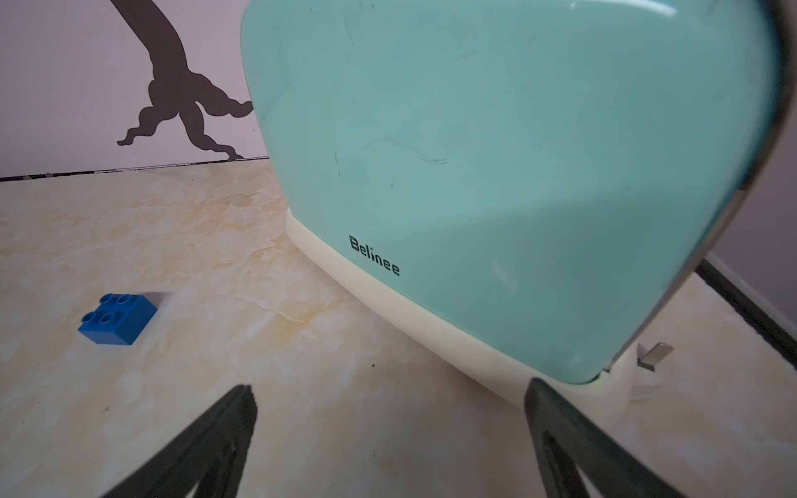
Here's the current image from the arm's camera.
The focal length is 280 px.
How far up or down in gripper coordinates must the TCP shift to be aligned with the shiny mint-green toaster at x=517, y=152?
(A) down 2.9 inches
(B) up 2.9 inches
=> B
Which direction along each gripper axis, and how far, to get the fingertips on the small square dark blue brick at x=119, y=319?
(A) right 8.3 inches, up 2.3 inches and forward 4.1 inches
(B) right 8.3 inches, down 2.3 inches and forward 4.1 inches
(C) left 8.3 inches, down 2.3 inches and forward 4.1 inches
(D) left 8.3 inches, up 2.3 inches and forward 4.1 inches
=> C
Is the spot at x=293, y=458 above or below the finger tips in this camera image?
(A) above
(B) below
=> B
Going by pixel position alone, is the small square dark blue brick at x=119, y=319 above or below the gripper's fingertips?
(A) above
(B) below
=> A
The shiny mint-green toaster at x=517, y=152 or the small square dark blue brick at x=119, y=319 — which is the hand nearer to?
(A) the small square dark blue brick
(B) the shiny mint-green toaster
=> B
